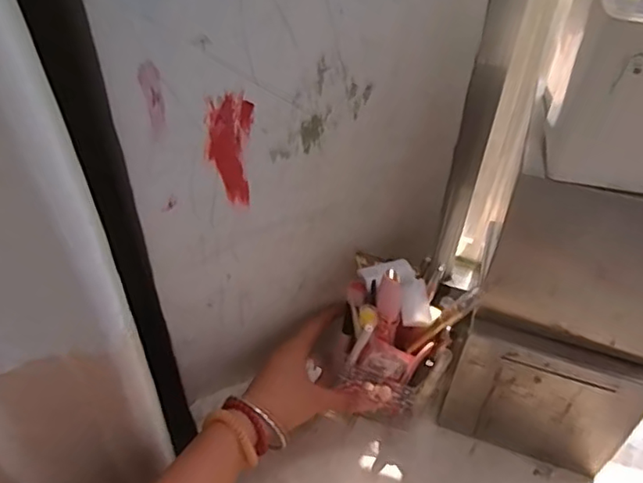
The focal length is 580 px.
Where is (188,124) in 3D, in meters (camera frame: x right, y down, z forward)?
(-0.084, -0.074, 0.361)

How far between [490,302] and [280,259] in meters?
0.175

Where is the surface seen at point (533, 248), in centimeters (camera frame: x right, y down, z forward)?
(15.5, 0.5, 43.8)

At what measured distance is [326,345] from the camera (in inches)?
22.36

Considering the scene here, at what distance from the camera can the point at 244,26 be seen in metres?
0.336

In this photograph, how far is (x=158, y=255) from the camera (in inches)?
16.65

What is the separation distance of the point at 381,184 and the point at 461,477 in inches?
11.17

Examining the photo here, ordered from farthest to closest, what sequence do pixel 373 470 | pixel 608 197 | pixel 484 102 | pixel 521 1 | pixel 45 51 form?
pixel 373 470 > pixel 484 102 > pixel 521 1 > pixel 608 197 > pixel 45 51

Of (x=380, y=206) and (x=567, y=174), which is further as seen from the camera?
(x=380, y=206)

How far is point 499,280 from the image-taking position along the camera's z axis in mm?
467

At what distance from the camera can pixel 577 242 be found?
42.2cm

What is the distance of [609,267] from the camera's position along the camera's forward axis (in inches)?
16.75

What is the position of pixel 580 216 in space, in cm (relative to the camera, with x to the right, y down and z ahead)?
(17.8, -1.7, 41.0)

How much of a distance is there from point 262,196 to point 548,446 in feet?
1.175

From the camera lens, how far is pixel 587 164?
38.2 cm

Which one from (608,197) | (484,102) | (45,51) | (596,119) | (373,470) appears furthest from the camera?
(373,470)

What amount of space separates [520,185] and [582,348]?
0.535 ft

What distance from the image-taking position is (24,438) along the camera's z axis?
0.419m

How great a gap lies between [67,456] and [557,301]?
40.4 cm

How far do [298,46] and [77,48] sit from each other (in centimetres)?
13.7

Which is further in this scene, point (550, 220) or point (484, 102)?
point (484, 102)

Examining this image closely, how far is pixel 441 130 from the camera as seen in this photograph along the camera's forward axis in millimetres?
492

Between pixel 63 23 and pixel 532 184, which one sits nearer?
pixel 63 23
